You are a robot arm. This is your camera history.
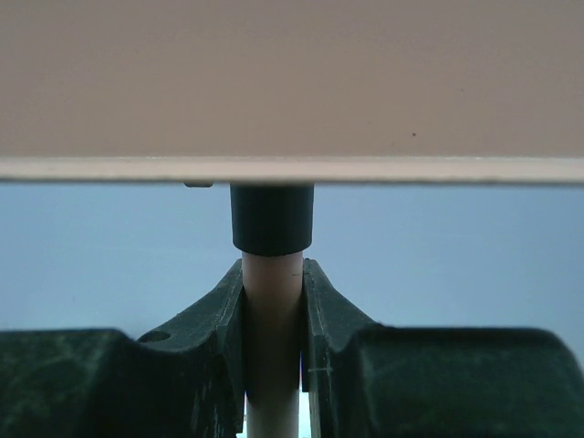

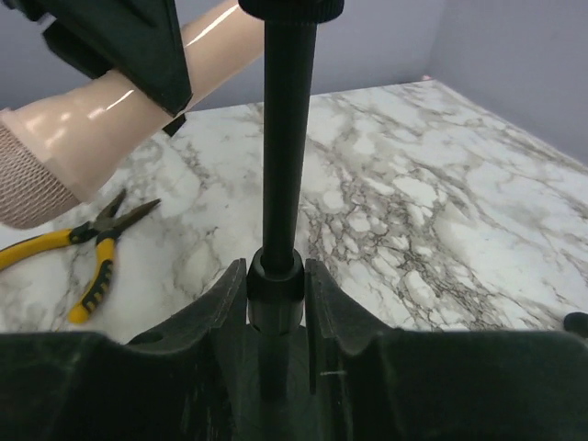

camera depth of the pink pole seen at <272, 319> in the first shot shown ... 10.9 cm
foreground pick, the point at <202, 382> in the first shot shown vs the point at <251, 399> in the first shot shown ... the point at <202, 382> in the first shot shown
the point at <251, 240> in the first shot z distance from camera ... 10.7 cm
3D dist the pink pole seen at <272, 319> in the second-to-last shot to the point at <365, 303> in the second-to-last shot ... 52.6 cm
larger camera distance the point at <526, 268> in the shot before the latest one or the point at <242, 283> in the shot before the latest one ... the point at <526, 268> in the shot before the latest one
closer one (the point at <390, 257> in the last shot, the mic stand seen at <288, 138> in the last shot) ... the mic stand seen at <288, 138> in the last shot
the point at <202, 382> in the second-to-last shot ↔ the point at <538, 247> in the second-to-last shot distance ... 62.0 cm
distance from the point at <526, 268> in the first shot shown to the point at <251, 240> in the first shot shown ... 58.7 cm
